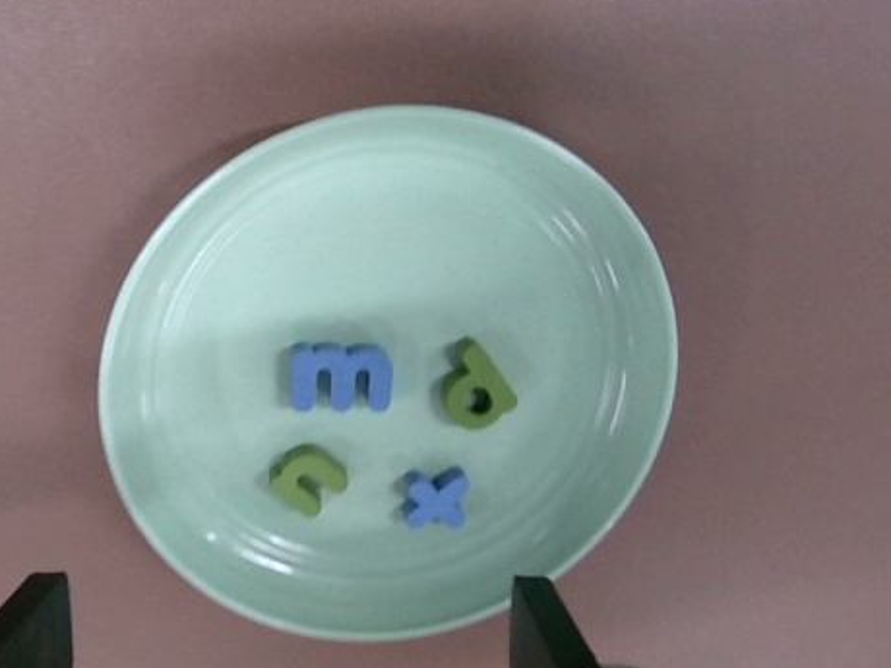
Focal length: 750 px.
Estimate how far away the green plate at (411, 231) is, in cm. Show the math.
Actual size: about 19.7 cm
Opposite edges: (138, 526), (634, 219)
Apparent size = sqrt((634 - 138)^2 + (526 - 219)^2) = 583 px
Distance from the camera = focal length * actual size / apparent size = 750 * 19.7 / 583 = 25.3 cm
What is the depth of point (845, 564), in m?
0.345
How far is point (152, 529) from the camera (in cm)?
26.4
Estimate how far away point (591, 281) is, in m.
0.269
